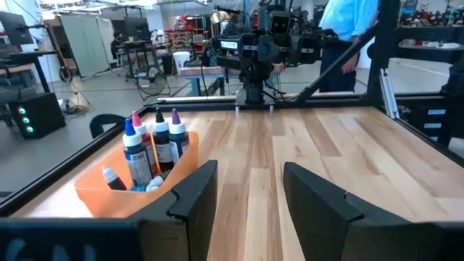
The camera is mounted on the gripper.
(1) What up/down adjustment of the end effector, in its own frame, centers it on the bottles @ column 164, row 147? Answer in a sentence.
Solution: The up/down move of the end effector in its own frame that lines it up with the bottles @ column 164, row 147 is 11.2 cm down.
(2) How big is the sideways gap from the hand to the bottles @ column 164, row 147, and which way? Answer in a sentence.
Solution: With respect to the gripper tips, the lateral displacement of the bottles @ column 164, row 147 is 13.5 cm left.
